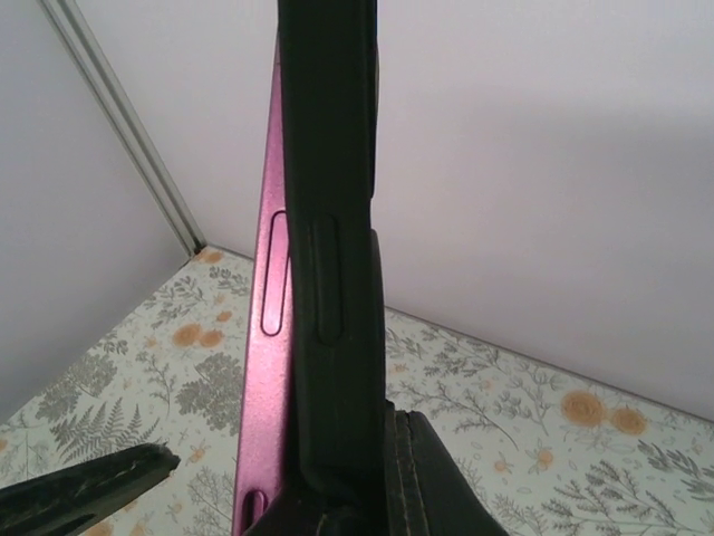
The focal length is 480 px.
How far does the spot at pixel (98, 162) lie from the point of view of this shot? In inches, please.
26.6 inches.

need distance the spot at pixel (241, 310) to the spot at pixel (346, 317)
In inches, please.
24.6 inches.

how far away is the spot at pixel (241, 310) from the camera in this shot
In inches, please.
26.3 inches.

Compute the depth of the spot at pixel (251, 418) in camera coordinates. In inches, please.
2.8 inches.

